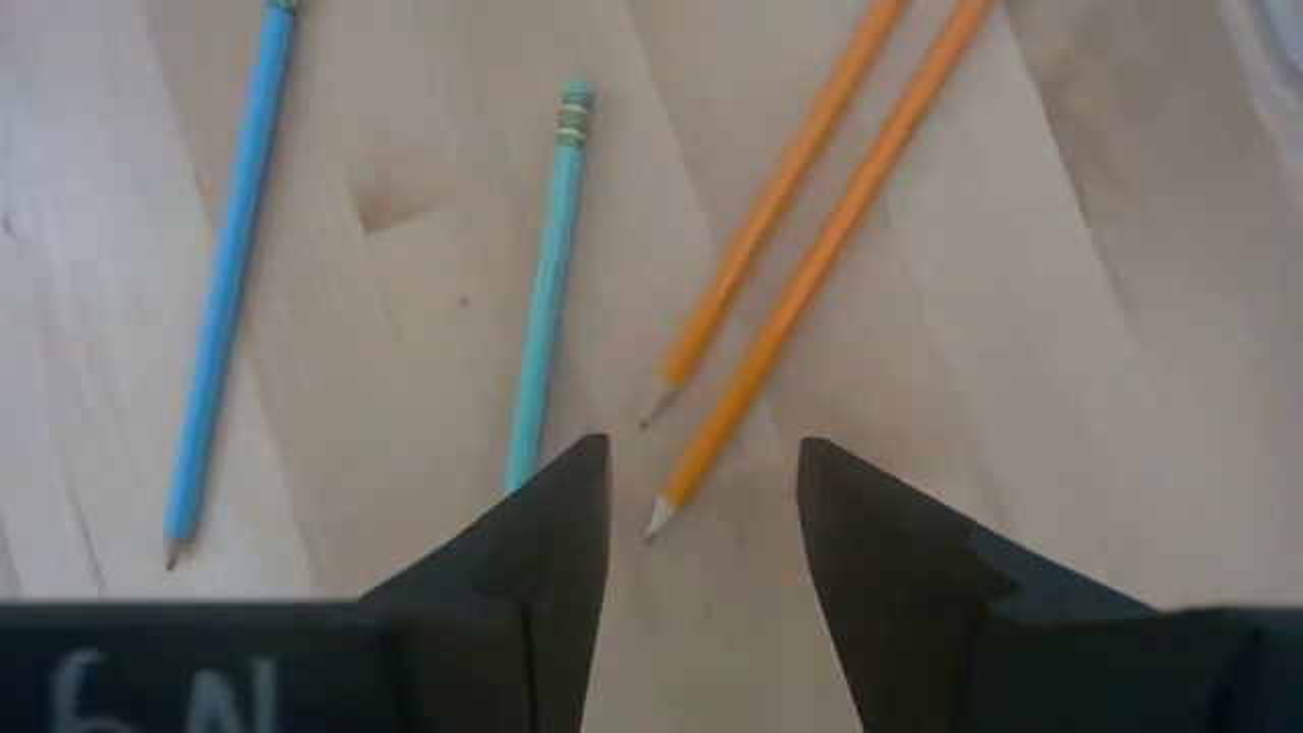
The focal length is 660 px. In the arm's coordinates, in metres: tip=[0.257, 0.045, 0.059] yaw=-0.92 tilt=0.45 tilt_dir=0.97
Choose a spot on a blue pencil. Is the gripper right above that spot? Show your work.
Blue pencil: pixel (265, 84)
Going straight down, the gripper lands at: (726, 454)
Offset right in the image ≈ -0.134 m
Offset up in the image ≈ 0.107 m
Image right, in the arm's axes = (cos(yaw), sin(yaw)) = (cos(-0.92), sin(-0.92)) = (0.606, -0.796)
Image up, in the arm's axes = (-sin(yaw), cos(yaw)) = (0.796, 0.606)
Move = offset right · image right + offset up · image up = -0.134 · (0.606, -0.796) + 0.107 · (0.796, 0.606) = (0.004, 0.172) m
Goal = tip + move = (0.257, 0.045) + (0.004, 0.172) = (0.261, 0.217) m
Length of the move = √(0.004² + 0.172²) = 0.172 m
Lined up (within 0.02 m)? 0.172 ≥ 0.02, so no
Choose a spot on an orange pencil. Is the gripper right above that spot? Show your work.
Orange pencil: pixel (803, 288)
Going straight down, the gripper lands at: (726, 454)
Offset right in the image ≈ 0.020 m
Offset up in the image ≈ 0.044 m
Image right, in the arm's axes = (cos(yaw), sin(yaw)) = (cos(-0.92), sin(-0.92)) = (0.606, -0.796)
Image up, in the arm's axes = (-sin(yaw), cos(yaw)) = (0.796, 0.606)
Move = offset right · image right + offset up · image up = 0.020 · (0.606, -0.796) + 0.044 · (0.796, 0.606) = (0.047, 0.011) m
Goal = tip + move = (0.257, 0.045) + (0.047, 0.011) = (0.304, 0.056) m
Length of the move = √(0.047² + 0.011²) = 0.048 m
Lined up (within 0.02 m)? 0.048 ≥ 0.02, so no
